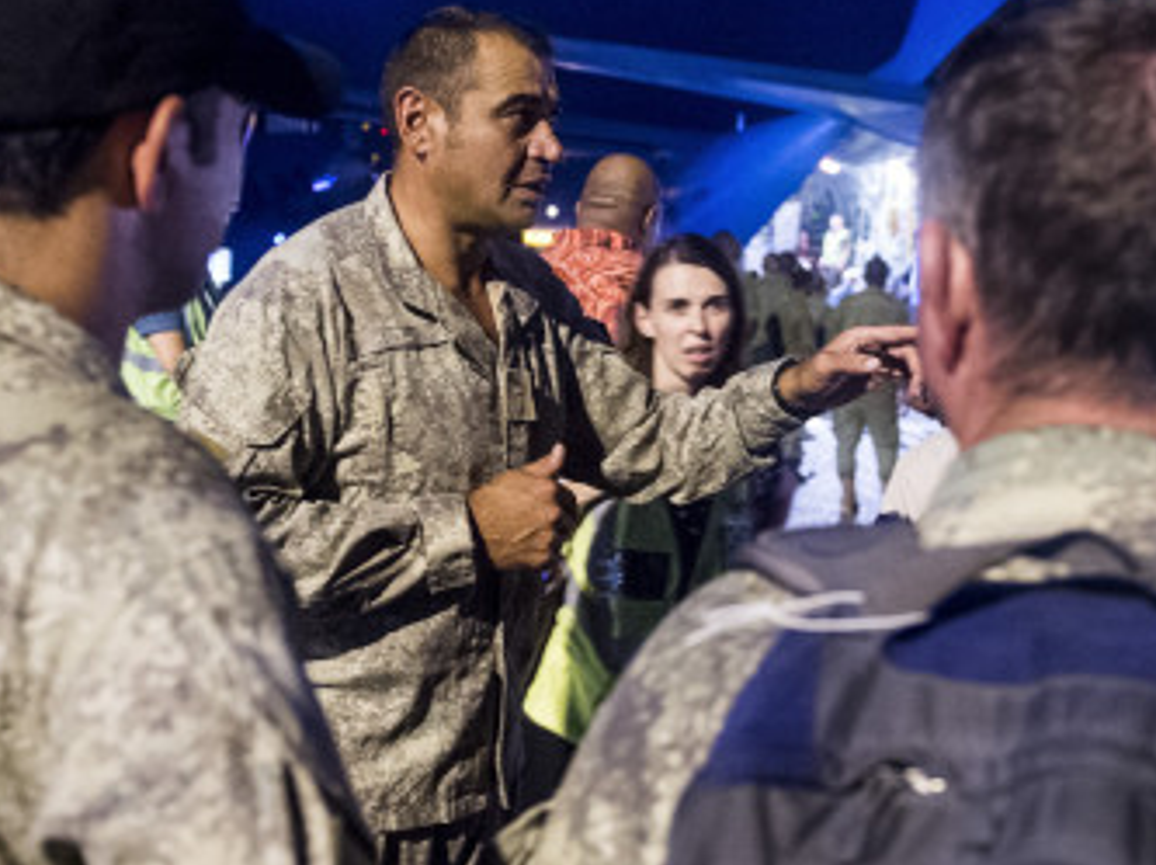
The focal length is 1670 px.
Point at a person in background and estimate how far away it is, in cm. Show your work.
Location: (643, 533)
Edges: (539, 797), (720, 255)
Size in the image = √((720 - 539)² + (797 - 255)²) = 571 px
Actual size ≈ 74.8 cm
Depth = focal length × actual size / size in the image = 1670 × 74.8 / 571 = 218.8 cm
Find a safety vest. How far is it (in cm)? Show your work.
Location: (623, 599)
Edges: (532, 720), (730, 488)
Size in the image = √((730 - 532)² + (720 - 488)²) = 305 px
Actual size ≈ 38.8 cm
Depth = focal length × actual size / size in the image = 1670 × 38.8 / 305 = 212.4 cm
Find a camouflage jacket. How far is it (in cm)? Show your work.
Location: (404, 467)
Edges: (383, 182), (446, 821)
Size in the image = √((446 - 383)² + (821 - 182)²) = 642 px
Actual size ≈ 63.1 cm
Depth = focal length × actual size / size in the image = 1670 × 63.1 / 642 = 164.1 cm
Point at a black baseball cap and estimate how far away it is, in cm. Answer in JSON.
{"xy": [85, 22], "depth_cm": 96.7}
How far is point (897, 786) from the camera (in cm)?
80.6
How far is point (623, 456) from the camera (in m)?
1.883
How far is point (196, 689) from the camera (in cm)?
87.0
